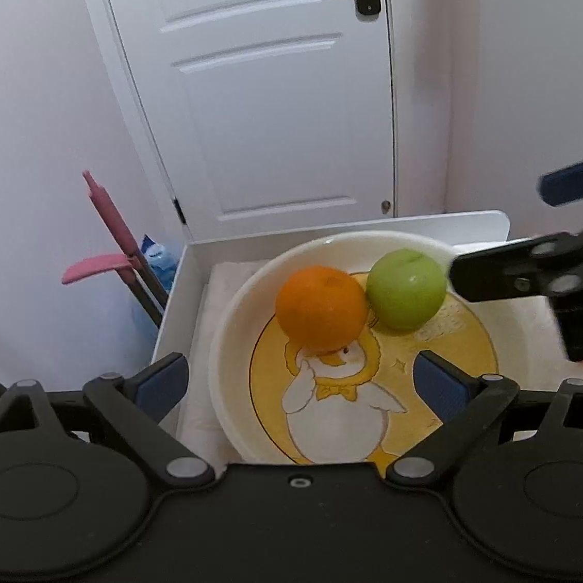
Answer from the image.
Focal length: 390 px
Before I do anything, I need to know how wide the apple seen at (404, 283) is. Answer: 51 mm.
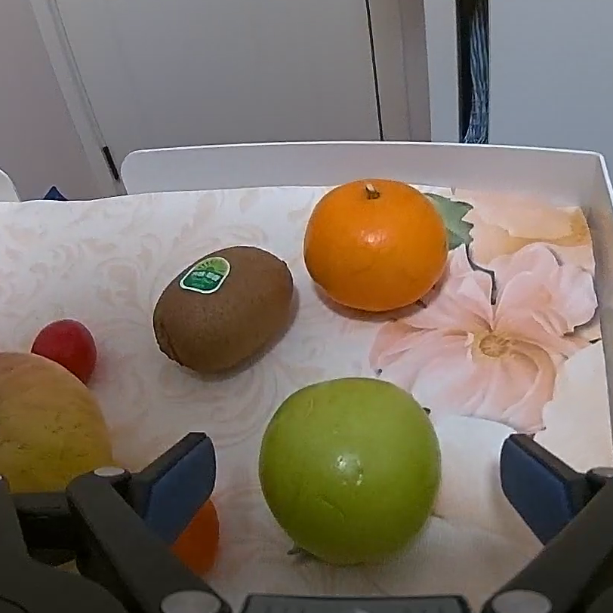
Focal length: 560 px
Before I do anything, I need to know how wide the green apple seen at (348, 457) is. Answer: 51 mm.
